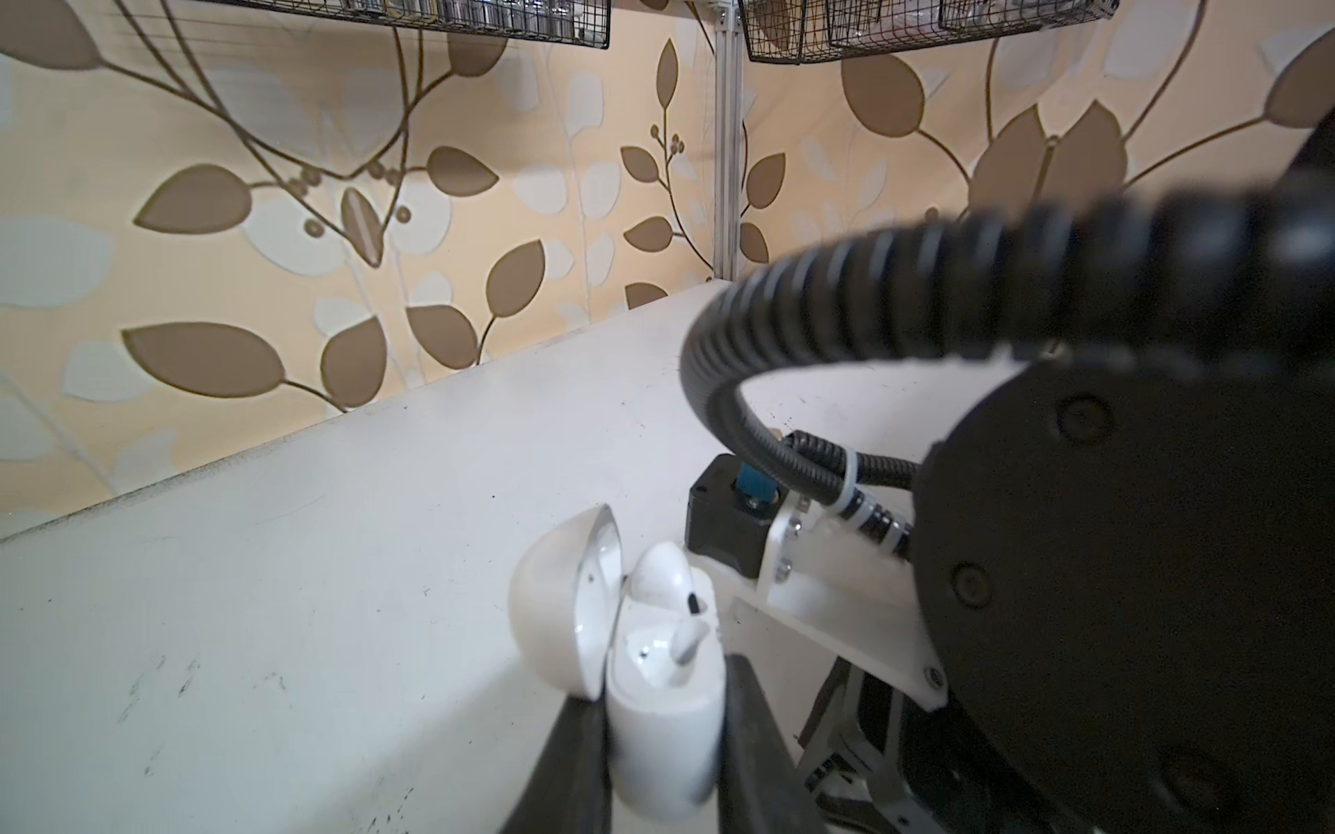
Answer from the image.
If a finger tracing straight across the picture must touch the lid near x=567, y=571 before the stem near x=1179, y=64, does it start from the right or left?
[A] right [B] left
B
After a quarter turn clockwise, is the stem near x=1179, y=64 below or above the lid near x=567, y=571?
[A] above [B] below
B
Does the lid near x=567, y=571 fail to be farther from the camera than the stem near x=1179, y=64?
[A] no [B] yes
B
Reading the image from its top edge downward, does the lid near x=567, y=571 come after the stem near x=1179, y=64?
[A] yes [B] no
A
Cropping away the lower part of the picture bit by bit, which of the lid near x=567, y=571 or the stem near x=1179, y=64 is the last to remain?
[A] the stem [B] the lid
A
